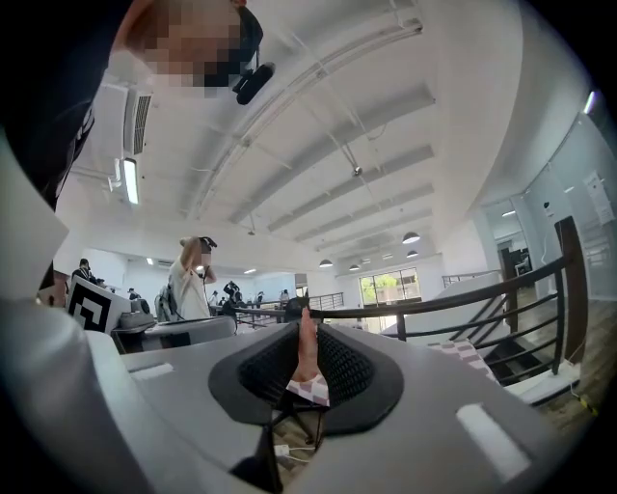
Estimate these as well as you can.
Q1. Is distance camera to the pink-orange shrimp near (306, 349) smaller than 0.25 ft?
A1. no

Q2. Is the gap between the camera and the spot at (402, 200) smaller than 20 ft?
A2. yes

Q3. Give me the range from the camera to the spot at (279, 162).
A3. 8.1 ft

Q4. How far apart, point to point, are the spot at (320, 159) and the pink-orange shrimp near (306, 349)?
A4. 9.5 ft

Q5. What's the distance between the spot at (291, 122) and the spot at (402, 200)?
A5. 12.4 ft

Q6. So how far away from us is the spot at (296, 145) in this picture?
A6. 7.4 ft

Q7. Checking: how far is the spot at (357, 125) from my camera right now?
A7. 6.2 ft

